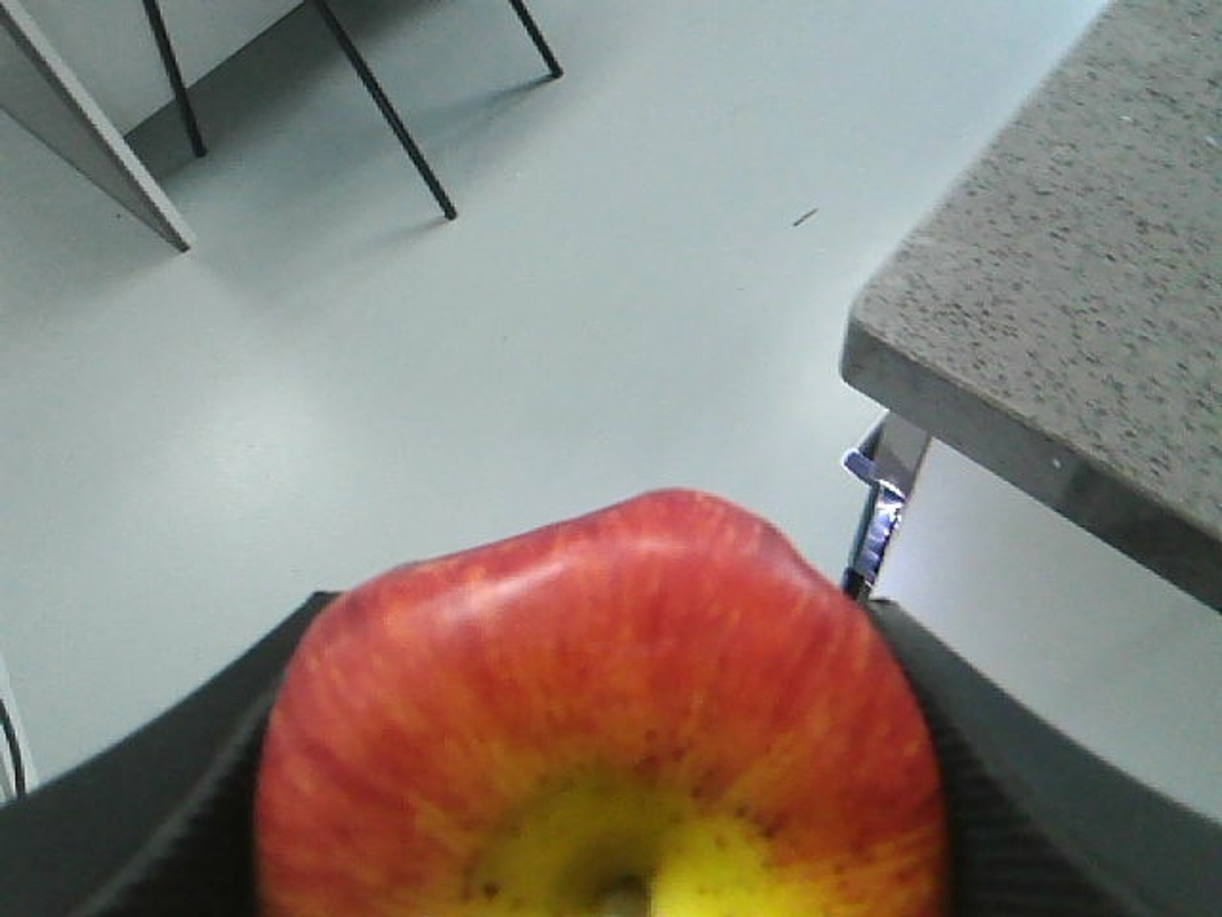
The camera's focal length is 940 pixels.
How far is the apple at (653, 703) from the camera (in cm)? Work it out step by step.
Physical size ≈ 5.8 cm
Edges: (275, 703), (915, 703)
Apparent size = 915 - 275 = 640 px
Depth = focal length × physical size / apparent size = 940 × 5.8 / 640 = 8.5 cm
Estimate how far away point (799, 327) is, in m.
1.28
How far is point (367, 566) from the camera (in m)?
1.19
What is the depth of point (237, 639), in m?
1.17
